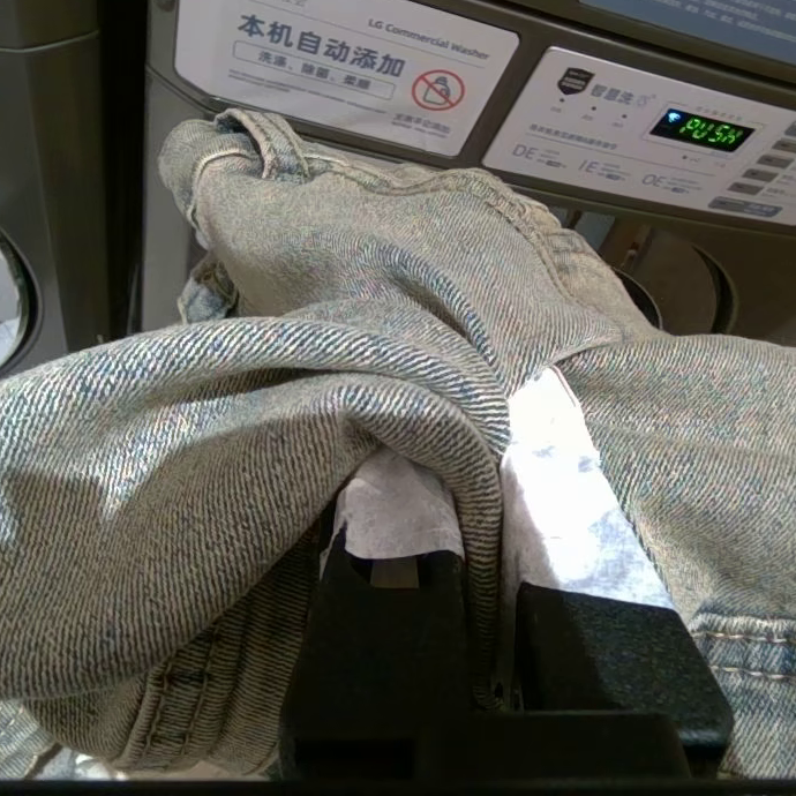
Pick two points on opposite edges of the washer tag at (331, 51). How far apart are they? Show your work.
Physical span: about 19.2 cm
Edge pixels: (180, 10), (489, 94)
Span in the image = sqrt((489 - 180)^2 + (94 - 10)^2) = 320 px
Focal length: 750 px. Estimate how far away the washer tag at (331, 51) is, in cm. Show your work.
Distance = focal length * physical span / span in the image = 750 * 19.2 / 320 = 45.0 cm
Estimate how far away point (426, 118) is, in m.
0.492
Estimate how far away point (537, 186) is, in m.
0.549
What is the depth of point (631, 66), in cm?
45.9
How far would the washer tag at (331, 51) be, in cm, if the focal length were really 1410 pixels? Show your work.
Distance = focal length * physical span / span in the image = 1410 * 19.2 / 320 = 84.6 cm
